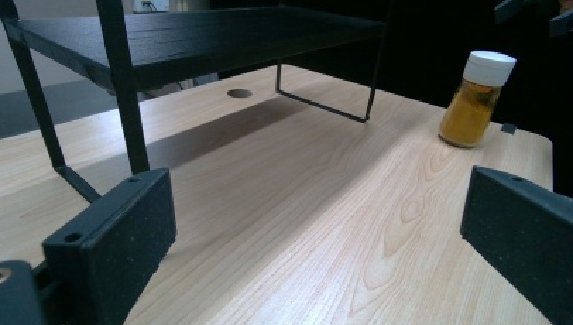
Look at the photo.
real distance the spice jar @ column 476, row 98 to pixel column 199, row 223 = 530 millimetres.
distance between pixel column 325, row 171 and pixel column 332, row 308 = 239 millimetres.
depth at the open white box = Open white box not visible.
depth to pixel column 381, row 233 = 384 millimetres.
